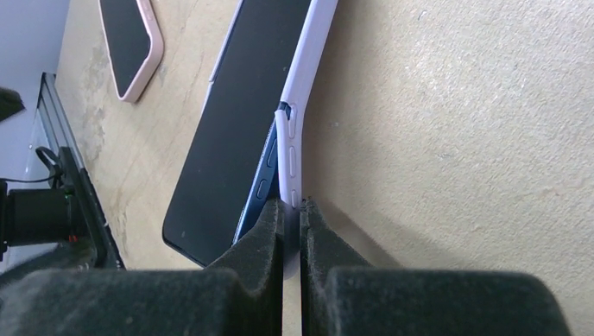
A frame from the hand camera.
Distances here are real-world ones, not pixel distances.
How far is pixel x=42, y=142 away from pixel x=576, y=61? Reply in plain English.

The actual distance between pixel x=42, y=142 and pixel x=576, y=61 is close to 0.680 meters.

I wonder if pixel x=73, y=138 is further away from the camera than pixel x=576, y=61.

yes

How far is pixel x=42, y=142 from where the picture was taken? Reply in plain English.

Along the camera's viewing axis, pixel x=42, y=142 is 0.586 meters out.

